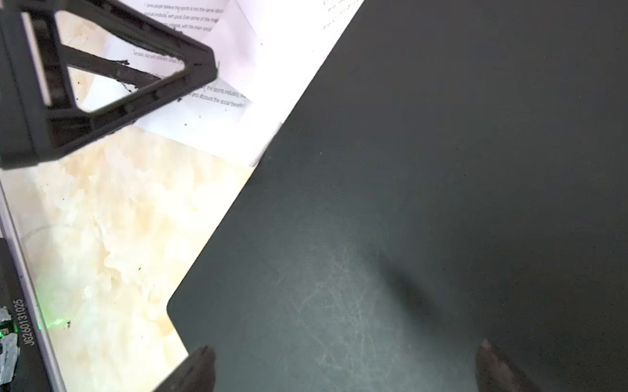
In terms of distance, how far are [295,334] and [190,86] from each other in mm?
127

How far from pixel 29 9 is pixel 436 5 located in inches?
6.21

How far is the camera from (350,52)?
16.4cm

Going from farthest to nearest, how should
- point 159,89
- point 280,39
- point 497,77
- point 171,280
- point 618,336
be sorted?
point 171,280 → point 280,39 → point 159,89 → point 497,77 → point 618,336

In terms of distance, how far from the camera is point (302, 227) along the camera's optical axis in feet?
0.561

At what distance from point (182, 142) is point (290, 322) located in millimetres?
135

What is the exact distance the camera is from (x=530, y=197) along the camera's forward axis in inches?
4.67

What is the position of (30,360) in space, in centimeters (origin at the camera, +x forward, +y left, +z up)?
(28.0, 22.1, -12.0)

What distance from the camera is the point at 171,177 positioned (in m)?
0.230

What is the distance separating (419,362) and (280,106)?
5.55 inches

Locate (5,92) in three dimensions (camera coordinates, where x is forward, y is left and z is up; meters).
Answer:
(0.111, 0.098, 0.032)

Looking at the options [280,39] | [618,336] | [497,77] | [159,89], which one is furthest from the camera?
[280,39]

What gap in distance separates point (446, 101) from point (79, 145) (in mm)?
149

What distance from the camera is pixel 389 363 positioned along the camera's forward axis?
14.3 cm

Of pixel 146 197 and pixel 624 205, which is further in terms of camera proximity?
pixel 146 197

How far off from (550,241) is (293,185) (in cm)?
11.9

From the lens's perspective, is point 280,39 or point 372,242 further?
point 280,39

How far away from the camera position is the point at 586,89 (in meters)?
0.111

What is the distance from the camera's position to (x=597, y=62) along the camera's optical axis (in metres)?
0.110

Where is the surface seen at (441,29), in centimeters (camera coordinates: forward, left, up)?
(14.1, -5.9, 7.2)

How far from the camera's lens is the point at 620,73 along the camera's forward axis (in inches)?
4.18

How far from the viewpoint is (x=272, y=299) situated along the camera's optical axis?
0.177 meters

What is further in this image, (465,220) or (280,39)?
(280,39)
